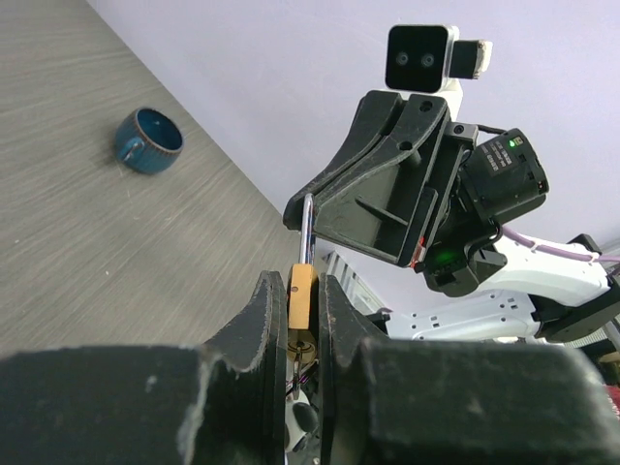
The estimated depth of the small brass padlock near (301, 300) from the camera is 5.1 inches.
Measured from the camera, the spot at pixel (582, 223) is 27.9 inches away.
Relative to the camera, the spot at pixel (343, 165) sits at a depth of 7.7 inches.
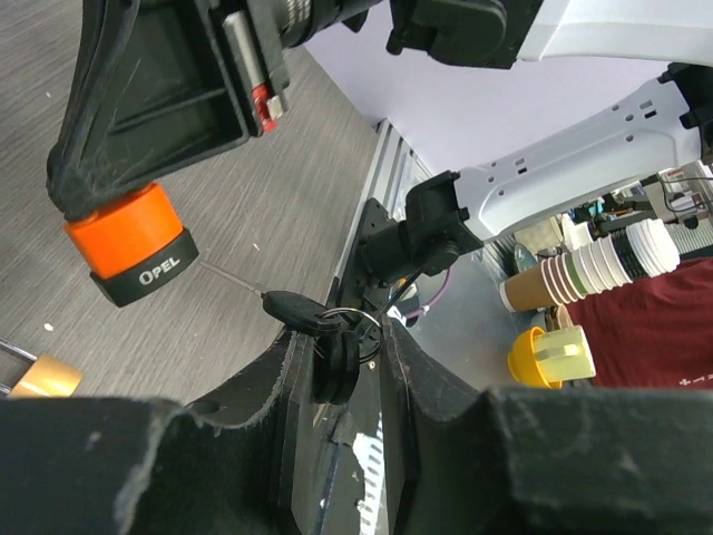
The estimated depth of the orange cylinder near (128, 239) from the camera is 7.1 inches.
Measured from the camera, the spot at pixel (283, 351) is 4.2 inches away.
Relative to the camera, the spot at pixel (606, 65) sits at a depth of 24.4 inches.
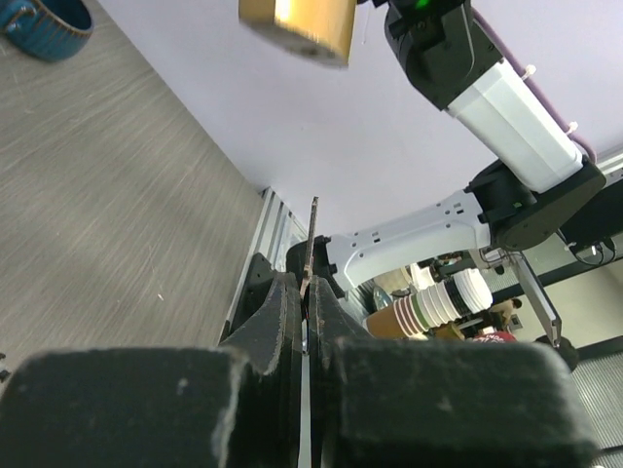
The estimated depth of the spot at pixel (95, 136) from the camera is 17.8 inches.
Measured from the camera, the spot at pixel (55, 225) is 14.2 inches away.
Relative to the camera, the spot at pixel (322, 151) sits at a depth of 29.9 inches.
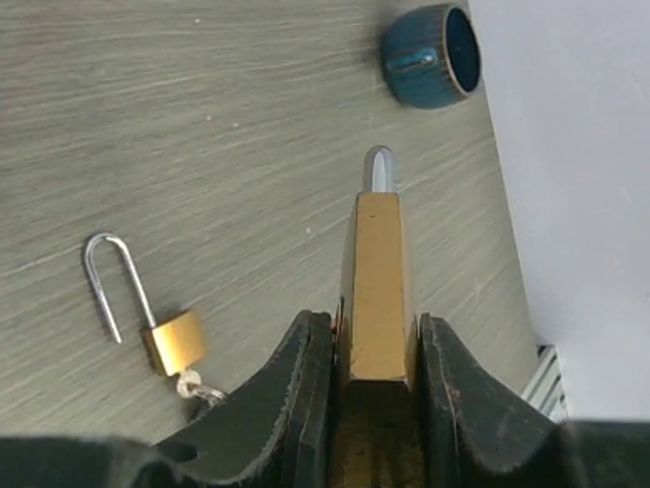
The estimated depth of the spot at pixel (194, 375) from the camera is 14.3 inches.
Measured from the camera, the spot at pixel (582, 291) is 31.1 inches away.
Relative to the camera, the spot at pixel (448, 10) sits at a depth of 21.0 inches.
